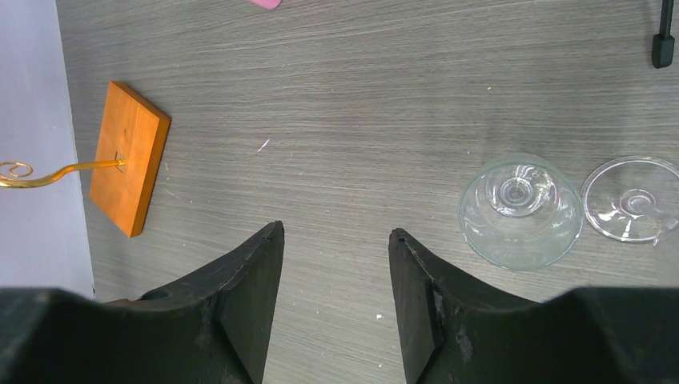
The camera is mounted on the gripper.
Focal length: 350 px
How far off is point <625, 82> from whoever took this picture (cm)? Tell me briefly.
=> 25.7 centimeters, roughly.
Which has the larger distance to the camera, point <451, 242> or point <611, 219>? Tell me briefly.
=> Point <451, 242> is further away.
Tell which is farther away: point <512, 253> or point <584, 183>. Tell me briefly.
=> Point <584, 183> is deeper.
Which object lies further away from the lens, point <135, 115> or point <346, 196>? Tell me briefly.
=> Point <135, 115>, I'd say.
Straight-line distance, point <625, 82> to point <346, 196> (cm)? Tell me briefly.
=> Looks like 25.7 centimeters.
